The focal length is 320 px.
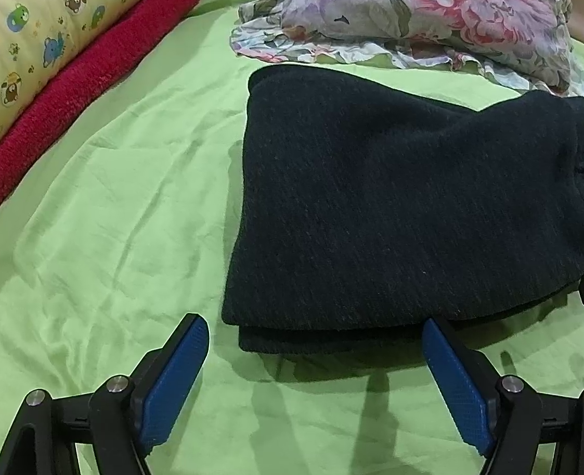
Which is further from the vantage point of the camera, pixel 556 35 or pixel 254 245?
pixel 556 35

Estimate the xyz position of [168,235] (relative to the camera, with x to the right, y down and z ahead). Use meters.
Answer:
(-0.077, -0.001, 0.188)

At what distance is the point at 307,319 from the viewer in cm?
11.6

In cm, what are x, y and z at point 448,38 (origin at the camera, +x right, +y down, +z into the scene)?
(16.4, -21.4, 26.5)

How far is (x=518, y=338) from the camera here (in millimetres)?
144

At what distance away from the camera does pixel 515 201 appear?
127 millimetres

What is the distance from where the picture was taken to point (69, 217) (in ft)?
0.65

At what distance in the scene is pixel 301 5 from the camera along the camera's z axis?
286mm

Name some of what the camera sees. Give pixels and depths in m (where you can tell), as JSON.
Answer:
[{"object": "yellow bear-print bolster", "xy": [19, 26]}, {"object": "red towel roll", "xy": [76, 111], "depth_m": 0.259}, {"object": "pants", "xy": [404, 203], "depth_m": 0.140}, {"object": "lime-green bedsheet", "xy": [103, 298], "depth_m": 0.165}]

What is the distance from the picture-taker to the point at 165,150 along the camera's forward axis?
0.744ft

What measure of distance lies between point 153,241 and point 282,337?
0.358 feet

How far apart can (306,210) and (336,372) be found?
0.08 metres

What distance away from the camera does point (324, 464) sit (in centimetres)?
11.9

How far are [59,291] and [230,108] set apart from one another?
0.637 ft

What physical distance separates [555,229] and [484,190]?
0.164ft

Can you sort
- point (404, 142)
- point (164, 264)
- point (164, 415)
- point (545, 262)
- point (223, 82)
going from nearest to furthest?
point (164, 415), point (545, 262), point (404, 142), point (164, 264), point (223, 82)

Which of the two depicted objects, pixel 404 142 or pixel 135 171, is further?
pixel 135 171

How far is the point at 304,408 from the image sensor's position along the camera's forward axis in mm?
134
